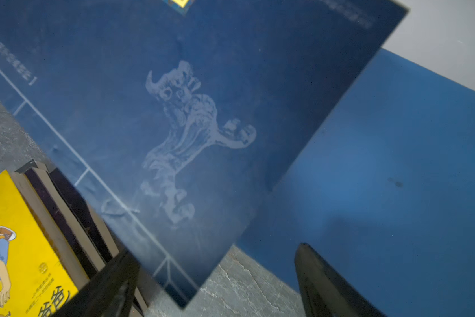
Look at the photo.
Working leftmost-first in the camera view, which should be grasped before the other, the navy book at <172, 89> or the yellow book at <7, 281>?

the yellow book

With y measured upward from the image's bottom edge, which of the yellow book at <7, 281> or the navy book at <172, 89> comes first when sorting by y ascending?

the yellow book

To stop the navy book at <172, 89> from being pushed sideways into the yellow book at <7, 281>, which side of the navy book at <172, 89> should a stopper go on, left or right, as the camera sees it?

left

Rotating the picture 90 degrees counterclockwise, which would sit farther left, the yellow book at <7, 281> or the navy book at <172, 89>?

the navy book

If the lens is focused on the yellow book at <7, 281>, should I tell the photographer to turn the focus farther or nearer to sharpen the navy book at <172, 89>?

nearer

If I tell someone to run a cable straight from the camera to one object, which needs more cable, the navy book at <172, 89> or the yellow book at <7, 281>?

the yellow book

